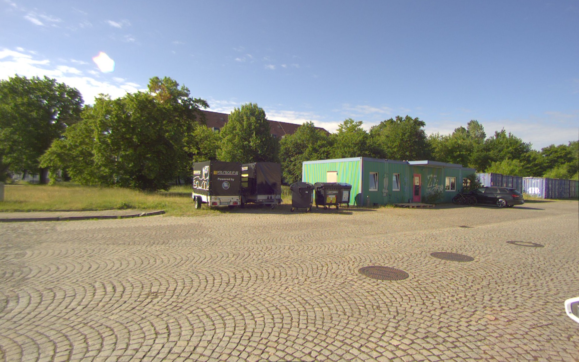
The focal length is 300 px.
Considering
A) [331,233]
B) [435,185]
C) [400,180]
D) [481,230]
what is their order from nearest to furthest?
[331,233]
[481,230]
[400,180]
[435,185]

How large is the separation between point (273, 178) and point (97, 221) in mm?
8362

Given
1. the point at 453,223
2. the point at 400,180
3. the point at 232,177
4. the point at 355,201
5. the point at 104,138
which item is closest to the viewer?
the point at 453,223

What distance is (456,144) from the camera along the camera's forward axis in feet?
214

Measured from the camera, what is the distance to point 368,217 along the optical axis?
12.7 metres

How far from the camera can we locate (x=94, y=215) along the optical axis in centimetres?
1162

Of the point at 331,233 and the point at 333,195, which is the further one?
the point at 333,195

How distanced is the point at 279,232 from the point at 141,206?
27.9 feet

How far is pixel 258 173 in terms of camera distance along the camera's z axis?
15586mm

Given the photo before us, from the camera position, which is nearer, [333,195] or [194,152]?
[333,195]

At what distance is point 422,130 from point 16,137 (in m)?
68.0

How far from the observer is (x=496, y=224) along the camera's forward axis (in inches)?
451

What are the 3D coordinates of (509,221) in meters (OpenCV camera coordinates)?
(9.11, 1.53, 12.43)

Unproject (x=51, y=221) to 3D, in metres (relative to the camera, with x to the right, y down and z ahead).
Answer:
(-8.18, 1.26, 10.11)

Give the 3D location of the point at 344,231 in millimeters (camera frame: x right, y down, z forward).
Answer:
(1615, 1425, 9068)

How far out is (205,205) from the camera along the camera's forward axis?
1546 centimetres

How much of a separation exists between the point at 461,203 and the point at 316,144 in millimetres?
44419

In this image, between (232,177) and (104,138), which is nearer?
(232,177)

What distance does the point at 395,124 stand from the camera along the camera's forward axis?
2213 inches

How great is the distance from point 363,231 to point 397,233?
1009 mm

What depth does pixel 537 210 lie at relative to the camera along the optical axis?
17976mm

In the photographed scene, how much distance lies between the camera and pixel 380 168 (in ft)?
64.8

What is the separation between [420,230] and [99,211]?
40.7ft
